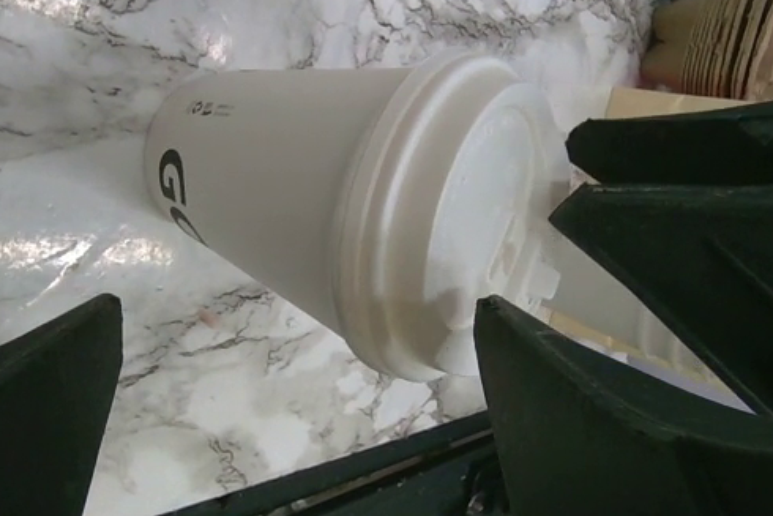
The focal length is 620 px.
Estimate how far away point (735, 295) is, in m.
0.158
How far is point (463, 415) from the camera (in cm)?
46.0
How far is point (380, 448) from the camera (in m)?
0.393
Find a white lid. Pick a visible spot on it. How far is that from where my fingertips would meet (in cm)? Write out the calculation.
Where the fingertips would meet: at (297, 308), depth ≈ 14.9 cm
White lid: at (463, 175), depth ≈ 14.2 cm
Ahead = object depth - fingertip depth = 14.2 - 14.9 = -0.7 cm
Right of the fingertips ≈ 3.8 cm
Down from the fingertips ≈ -3.1 cm
Distance = √(ahead² + right² + down²) = √((-0.7)² + 3.8² + (-3.1)²) = 5.0 cm
